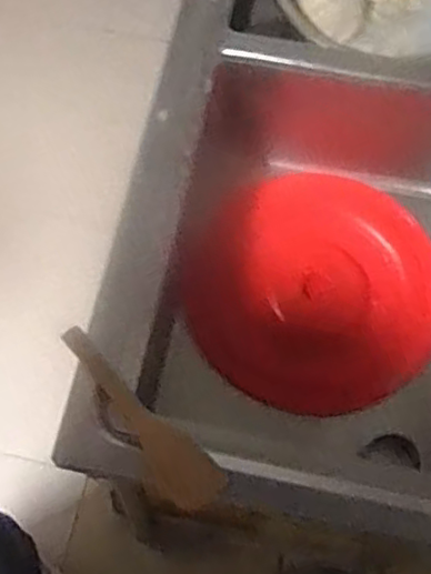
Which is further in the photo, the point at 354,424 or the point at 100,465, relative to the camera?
the point at 354,424

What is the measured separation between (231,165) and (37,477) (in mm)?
790

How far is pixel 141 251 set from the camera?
865 mm

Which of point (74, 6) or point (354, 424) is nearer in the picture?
point (354, 424)

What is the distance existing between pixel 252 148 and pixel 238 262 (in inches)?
7.39

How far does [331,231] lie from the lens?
1.12 meters

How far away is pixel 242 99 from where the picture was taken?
1.12 metres

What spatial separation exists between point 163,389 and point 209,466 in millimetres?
267

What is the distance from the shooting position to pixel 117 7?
208.2 cm

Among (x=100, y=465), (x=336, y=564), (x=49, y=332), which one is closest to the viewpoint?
(x=100, y=465)

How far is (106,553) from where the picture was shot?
55.39 inches

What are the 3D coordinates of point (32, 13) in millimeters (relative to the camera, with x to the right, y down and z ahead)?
(-519, -771, 2082)

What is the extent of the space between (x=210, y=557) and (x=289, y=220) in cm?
69.7

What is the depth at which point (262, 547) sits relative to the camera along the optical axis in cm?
139.8

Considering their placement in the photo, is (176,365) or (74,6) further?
(74,6)

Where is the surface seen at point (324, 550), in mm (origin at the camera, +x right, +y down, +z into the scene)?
(213, 512, 1386)

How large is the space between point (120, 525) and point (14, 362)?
0.48 m

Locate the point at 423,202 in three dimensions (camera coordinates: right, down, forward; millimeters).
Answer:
(314, -126, 1133)

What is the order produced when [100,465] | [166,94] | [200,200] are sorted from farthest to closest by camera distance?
[200,200] → [166,94] → [100,465]

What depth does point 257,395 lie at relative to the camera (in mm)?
1010

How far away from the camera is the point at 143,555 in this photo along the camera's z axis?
4.579 feet

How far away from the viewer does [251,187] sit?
1.10m

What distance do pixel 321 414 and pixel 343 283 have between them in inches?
8.26
